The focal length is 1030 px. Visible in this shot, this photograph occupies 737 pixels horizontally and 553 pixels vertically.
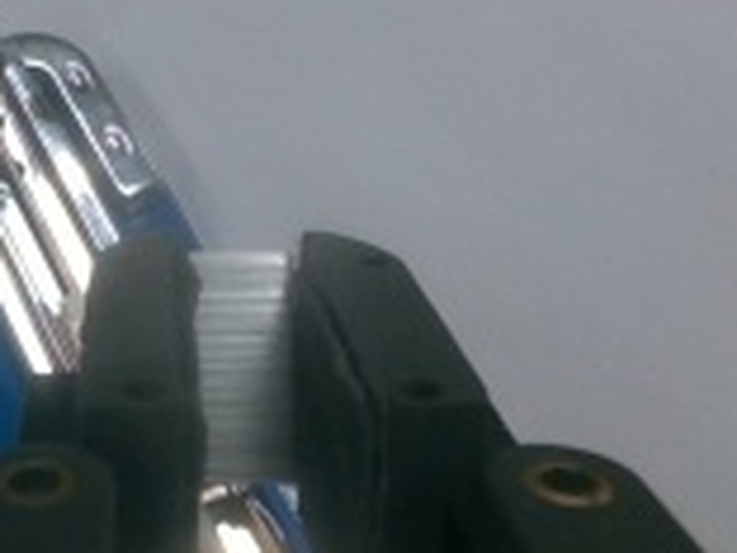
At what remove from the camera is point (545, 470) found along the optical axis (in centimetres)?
7.5

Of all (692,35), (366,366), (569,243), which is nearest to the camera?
(366,366)

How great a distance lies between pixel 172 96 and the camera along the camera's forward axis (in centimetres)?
21.9

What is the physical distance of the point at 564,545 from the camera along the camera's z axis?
67 mm

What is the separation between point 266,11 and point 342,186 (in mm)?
49

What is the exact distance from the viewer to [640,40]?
0.243 m

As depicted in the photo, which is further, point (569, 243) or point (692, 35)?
point (692, 35)

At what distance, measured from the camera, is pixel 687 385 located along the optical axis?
206 mm

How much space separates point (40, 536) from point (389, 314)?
3.7 cm

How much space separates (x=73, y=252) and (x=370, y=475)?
0.111m

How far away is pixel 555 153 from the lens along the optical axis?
22.6 cm

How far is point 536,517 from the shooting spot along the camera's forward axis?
70 mm

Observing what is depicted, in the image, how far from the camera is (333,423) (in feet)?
0.275

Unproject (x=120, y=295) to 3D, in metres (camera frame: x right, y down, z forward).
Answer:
(-0.022, 0.002, 0.087)

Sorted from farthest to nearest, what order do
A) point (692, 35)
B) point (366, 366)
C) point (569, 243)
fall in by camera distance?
point (692, 35) → point (569, 243) → point (366, 366)

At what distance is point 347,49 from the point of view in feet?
0.758

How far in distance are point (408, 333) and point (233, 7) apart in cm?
16.5

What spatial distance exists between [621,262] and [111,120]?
0.340 ft

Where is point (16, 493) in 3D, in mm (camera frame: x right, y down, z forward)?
(-23, 15, 66)

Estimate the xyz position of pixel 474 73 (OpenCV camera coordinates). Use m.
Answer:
(0.022, -0.044, 0.233)

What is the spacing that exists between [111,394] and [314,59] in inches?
6.48
